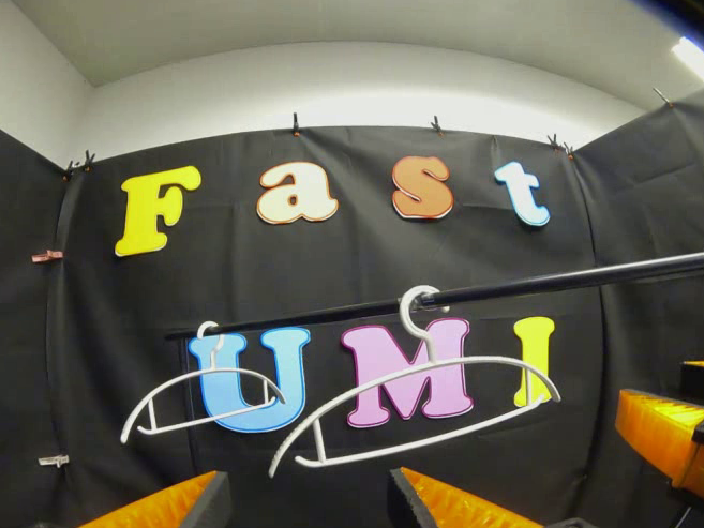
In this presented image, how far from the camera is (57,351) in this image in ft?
2.259

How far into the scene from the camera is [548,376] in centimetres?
87.9

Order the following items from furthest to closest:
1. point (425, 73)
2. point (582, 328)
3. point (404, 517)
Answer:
point (425, 73)
point (582, 328)
point (404, 517)

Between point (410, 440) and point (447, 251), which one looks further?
point (447, 251)

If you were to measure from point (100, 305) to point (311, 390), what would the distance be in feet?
2.284

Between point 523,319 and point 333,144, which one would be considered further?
point 333,144

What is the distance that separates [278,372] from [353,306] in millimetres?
506

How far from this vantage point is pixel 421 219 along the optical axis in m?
1.085

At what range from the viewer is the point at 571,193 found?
1170mm

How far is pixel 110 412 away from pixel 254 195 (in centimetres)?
89.2

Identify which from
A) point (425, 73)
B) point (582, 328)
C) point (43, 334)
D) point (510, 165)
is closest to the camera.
point (43, 334)

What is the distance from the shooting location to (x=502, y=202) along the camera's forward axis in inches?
44.20

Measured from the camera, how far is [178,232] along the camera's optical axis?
3.200ft

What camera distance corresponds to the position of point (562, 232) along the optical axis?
43.61 inches

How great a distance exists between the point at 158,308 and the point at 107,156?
0.967 metres

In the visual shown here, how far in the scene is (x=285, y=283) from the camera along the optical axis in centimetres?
96.2

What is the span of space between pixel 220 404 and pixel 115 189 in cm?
95.6

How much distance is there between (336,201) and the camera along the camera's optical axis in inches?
42.50

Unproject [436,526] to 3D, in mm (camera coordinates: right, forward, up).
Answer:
(34, 82, -99)

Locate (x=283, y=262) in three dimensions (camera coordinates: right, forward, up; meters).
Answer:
(-0.199, 0.986, 0.006)

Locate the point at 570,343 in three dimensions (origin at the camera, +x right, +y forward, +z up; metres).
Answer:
(0.723, 0.923, -0.252)

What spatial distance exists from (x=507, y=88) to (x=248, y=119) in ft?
4.302
